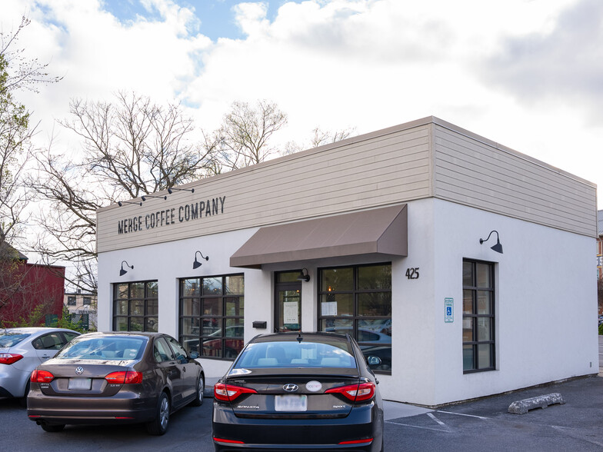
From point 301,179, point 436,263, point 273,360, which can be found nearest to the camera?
point 273,360

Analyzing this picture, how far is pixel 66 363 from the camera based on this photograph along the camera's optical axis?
7.97m

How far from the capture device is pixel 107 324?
19676 millimetres

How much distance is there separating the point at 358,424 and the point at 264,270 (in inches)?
338

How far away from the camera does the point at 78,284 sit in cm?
3261

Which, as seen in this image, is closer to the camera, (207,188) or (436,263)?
(436,263)

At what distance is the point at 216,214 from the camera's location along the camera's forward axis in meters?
15.9

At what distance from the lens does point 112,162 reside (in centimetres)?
3252

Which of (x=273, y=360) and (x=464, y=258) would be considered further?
(x=464, y=258)

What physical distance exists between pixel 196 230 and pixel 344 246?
638cm

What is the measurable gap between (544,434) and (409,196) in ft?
15.0

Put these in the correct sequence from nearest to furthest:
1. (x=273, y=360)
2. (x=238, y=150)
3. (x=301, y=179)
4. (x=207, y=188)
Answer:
(x=273, y=360)
(x=301, y=179)
(x=207, y=188)
(x=238, y=150)

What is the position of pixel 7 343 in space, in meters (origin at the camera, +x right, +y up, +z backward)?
(-5.13, -2.06, -10.66)

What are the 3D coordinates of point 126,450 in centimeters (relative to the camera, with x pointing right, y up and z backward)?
(-216, -277, -758)

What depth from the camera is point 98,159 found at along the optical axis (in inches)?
1269

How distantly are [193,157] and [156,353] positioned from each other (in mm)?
25378

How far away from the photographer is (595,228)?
16472 millimetres

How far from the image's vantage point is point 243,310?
14.9 meters

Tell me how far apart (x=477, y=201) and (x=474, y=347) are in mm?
2805

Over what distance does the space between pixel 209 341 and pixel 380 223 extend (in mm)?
6798

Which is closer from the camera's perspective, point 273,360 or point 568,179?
point 273,360

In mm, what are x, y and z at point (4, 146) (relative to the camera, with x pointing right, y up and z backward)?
(-9592, 2569, -19718)

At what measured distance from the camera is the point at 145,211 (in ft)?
61.5
